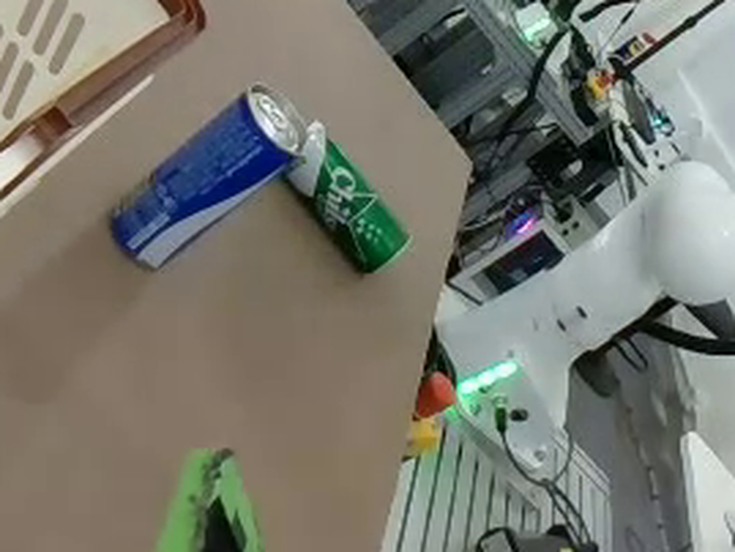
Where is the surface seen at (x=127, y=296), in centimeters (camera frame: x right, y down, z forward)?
(-14.7, 1.4, 59.7)

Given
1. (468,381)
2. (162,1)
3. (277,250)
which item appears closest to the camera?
(162,1)

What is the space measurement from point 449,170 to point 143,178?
57.0 centimetres

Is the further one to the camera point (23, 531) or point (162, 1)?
point (23, 531)

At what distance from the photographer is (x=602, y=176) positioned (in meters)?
3.19

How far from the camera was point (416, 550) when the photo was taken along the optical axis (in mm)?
944

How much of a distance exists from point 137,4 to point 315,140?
0.43 m

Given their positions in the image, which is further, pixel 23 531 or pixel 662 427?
pixel 662 427

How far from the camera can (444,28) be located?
2.95 m

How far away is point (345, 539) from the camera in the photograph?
63.7 centimetres

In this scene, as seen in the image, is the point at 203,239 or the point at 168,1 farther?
the point at 203,239

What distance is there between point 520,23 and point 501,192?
635mm

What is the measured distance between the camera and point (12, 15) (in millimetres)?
418

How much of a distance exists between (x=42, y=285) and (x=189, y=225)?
0.338 feet

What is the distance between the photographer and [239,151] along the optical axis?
570 mm

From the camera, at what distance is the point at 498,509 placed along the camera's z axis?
44.02 inches

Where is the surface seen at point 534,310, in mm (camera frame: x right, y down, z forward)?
(191, 41, 1131)

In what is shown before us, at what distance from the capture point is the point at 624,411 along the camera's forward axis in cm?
409.8

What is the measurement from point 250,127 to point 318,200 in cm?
26.7

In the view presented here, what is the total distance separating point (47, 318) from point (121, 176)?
149 millimetres

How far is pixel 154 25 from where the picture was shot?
15.96 inches

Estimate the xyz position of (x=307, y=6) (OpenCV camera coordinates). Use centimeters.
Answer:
(-7.0, -29.9, 107.8)

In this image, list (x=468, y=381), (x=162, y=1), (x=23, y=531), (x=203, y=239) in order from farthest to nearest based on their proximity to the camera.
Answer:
(x=468, y=381) > (x=203, y=239) > (x=23, y=531) > (x=162, y=1)
